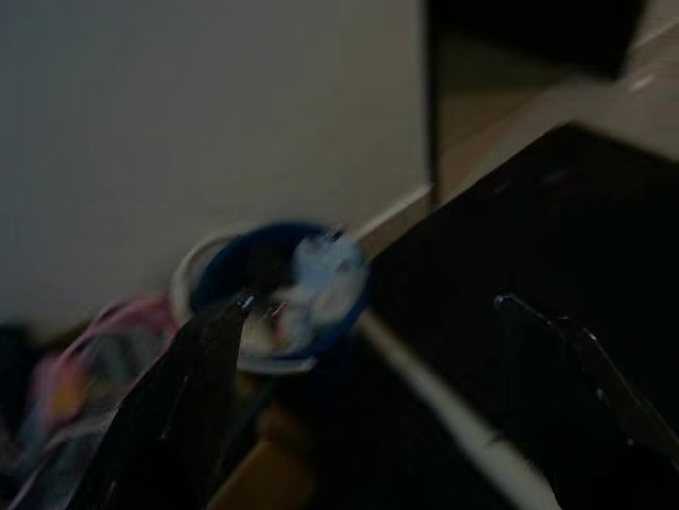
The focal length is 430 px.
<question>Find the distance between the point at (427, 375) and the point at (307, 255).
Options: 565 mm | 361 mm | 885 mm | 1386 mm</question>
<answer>361 mm</answer>
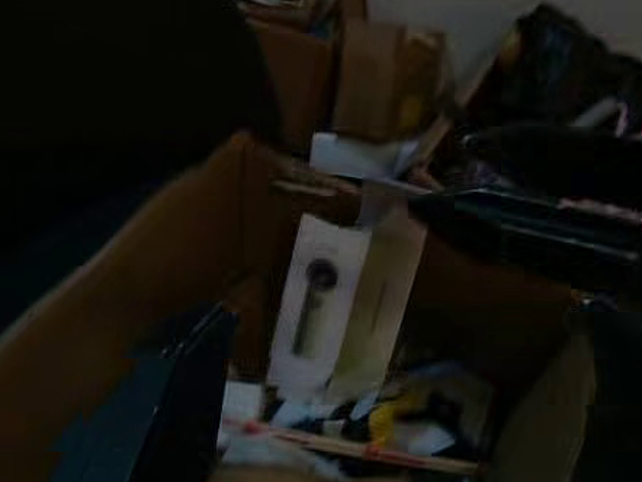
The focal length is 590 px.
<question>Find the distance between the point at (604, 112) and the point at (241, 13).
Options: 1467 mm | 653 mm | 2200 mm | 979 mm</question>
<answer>653 mm</answer>
